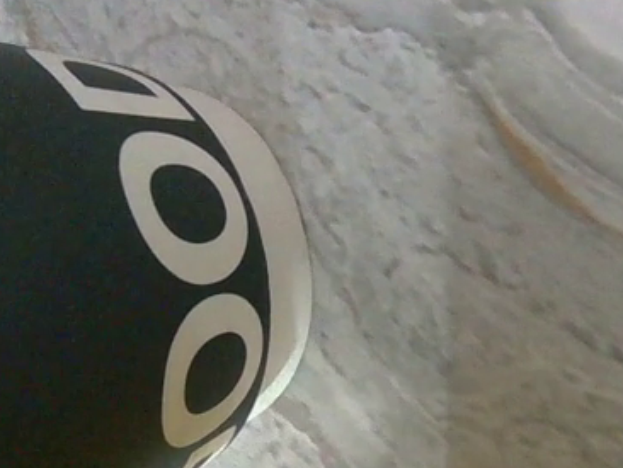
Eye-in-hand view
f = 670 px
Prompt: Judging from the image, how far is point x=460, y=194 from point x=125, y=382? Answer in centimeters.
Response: 4.6 cm.

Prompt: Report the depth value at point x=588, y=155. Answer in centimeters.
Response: 7.4 cm.

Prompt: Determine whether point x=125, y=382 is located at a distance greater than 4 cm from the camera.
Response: Yes.

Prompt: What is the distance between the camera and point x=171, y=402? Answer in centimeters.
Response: 7.8 cm.

